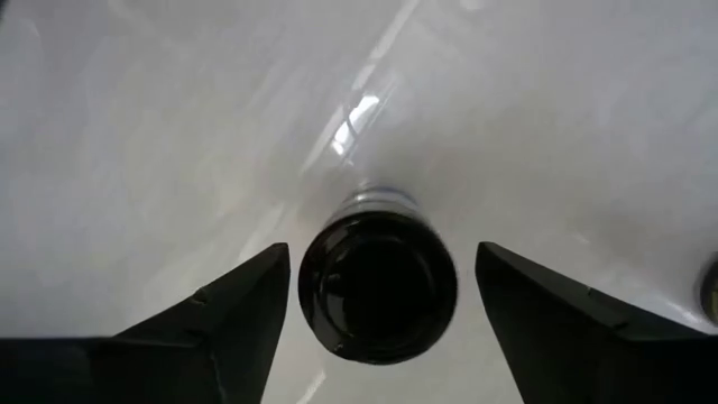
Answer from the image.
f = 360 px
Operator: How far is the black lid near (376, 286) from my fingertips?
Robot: About 1.5 centimetres
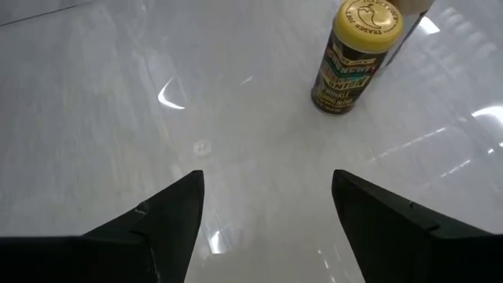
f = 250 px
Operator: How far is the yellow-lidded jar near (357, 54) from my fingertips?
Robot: About 13.7 centimetres
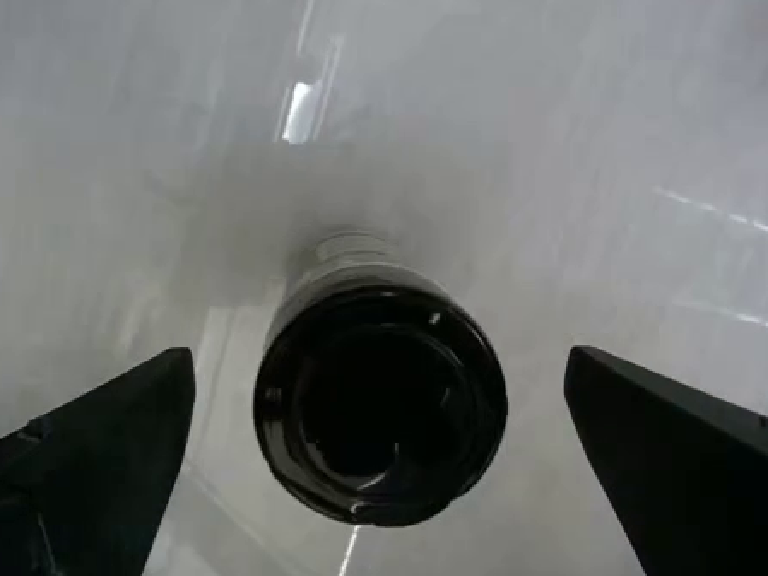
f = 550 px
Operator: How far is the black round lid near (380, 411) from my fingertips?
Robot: About 1.8 centimetres
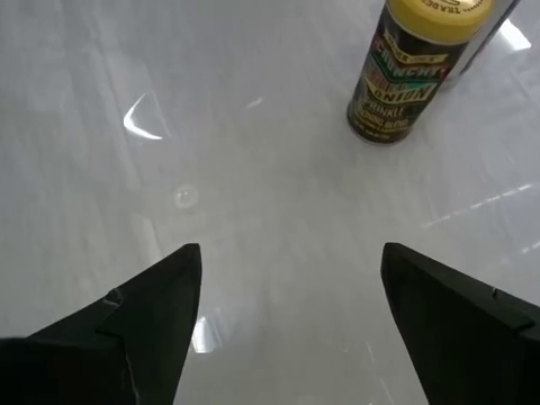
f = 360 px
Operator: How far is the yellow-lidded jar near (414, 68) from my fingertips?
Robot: About 14.1 centimetres
